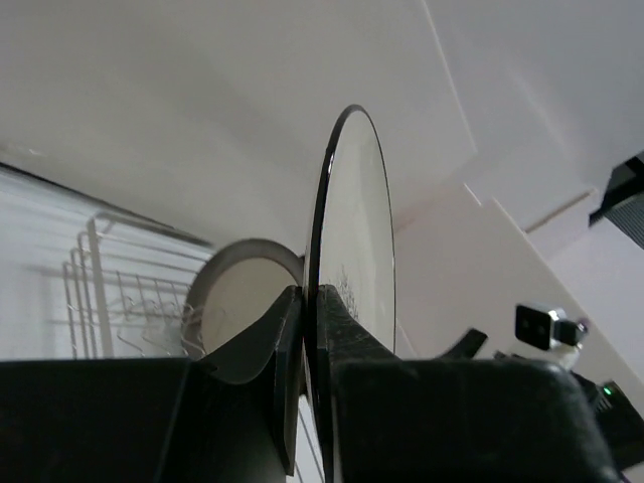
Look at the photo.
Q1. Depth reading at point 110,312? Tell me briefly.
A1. It's roughly 517 mm from the lens.

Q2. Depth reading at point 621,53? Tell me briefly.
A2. It's roughly 884 mm from the lens.

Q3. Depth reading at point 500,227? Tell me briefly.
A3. It's roughly 948 mm from the lens.

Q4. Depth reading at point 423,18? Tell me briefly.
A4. It's roughly 586 mm from the lens.

